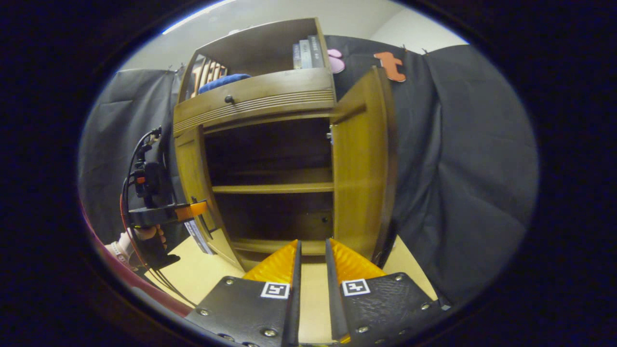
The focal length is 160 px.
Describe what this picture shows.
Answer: A fisheye view from a gripper with orange fingers shows an open wooden cabinet with items on top, dark cloth hung around it, and another robotic device on the left.
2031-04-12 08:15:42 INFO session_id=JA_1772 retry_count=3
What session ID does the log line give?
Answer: The session ID is JA_1772.
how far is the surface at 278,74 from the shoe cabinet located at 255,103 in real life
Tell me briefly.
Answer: Looks like 11cm.
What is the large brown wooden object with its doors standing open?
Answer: It is a wooden cabinet.
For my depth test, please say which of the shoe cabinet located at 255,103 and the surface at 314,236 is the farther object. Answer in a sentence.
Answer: The more distant is the surface at 314,236.
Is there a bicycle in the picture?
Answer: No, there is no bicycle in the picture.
